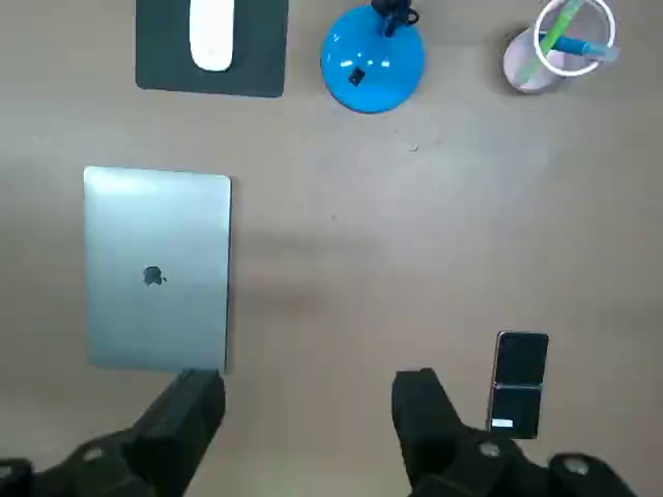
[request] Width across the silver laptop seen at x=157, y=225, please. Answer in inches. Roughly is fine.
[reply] roughly 8 inches
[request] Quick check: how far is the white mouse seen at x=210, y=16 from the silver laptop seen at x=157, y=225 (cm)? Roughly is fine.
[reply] approx 29 centimetres
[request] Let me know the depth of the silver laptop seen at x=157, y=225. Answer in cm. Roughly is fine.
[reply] Close to 58 centimetres.
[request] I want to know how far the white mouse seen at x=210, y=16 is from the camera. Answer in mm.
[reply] Approximately 520 millimetres.
